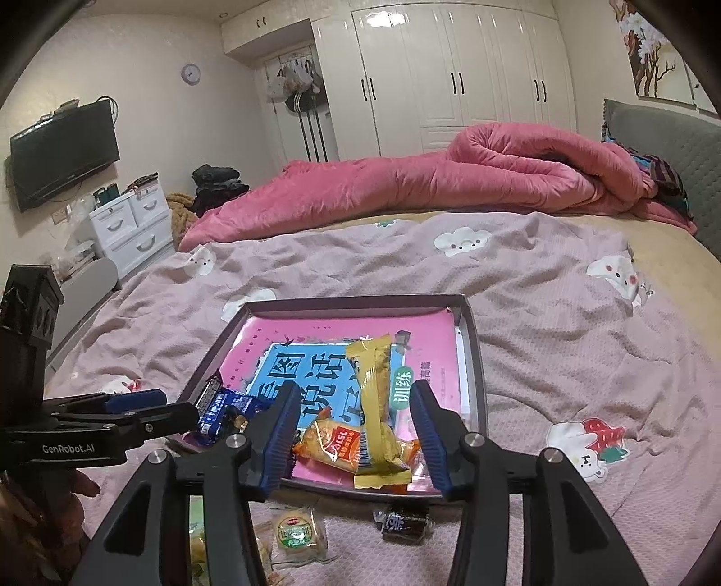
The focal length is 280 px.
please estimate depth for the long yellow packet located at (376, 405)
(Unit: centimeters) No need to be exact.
18 cm.
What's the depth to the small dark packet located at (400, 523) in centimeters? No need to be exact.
15 cm.
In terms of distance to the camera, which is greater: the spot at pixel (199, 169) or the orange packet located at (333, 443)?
The spot at pixel (199, 169).
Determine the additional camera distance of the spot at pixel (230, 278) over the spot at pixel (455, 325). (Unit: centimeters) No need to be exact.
20 cm.
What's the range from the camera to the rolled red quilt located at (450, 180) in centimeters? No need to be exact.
62 cm.
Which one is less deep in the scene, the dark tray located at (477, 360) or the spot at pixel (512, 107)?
The dark tray located at (477, 360).
